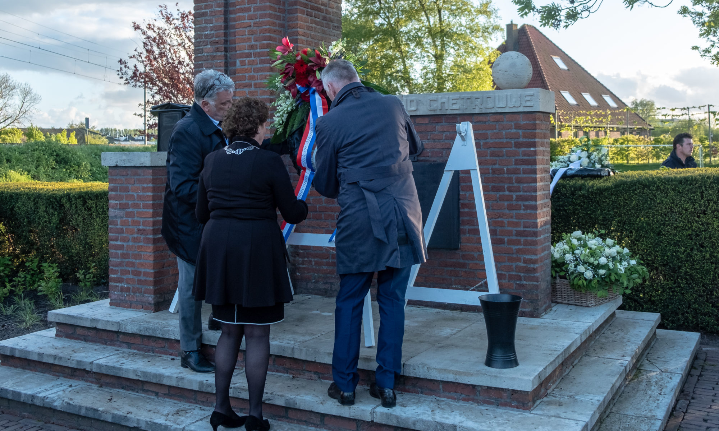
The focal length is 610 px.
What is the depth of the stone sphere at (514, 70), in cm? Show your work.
Edges: (492, 70), (532, 70)
Physical size ~ 31.2 cm
Apparent size = 532 - 492 = 40 px
Distance = focal length * physical size / apparent size = 610 * 31.2 / 40 = 475.8 cm
